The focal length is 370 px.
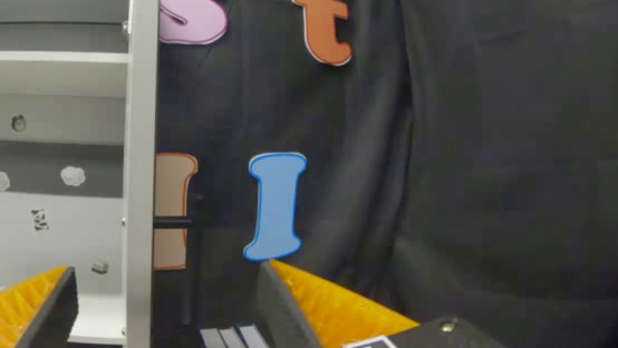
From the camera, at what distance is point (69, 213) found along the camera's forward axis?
636mm

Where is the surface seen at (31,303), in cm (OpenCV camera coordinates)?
(-9.1, 6.0, 9.2)

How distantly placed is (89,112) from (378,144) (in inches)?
28.52

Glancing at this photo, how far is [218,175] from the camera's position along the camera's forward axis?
2.687 ft

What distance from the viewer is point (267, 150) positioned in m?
0.863

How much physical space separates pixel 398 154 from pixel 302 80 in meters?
0.352

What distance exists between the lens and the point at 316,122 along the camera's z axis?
35.94 inches

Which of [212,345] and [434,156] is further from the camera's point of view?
[434,156]

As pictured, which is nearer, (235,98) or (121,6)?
(121,6)

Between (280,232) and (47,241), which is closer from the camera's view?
(47,241)

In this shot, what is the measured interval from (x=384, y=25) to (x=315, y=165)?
1.690 ft

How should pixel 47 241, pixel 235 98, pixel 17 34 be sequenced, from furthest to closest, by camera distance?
pixel 235 98
pixel 47 241
pixel 17 34

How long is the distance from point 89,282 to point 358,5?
1.114 m

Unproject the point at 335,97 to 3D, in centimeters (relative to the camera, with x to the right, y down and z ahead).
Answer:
(7.7, -22.3, 93.6)

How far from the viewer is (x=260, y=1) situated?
0.837 meters

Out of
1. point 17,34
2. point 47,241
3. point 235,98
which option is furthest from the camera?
point 235,98

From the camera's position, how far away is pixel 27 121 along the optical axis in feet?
1.794

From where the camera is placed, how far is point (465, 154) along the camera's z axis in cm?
84.9

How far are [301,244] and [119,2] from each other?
775 millimetres

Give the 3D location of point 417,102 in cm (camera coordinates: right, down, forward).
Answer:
(32.0, -20.8, 96.9)

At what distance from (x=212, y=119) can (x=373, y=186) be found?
0.468 metres

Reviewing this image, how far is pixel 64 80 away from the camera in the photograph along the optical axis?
46.5 cm

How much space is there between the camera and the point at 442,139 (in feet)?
2.978
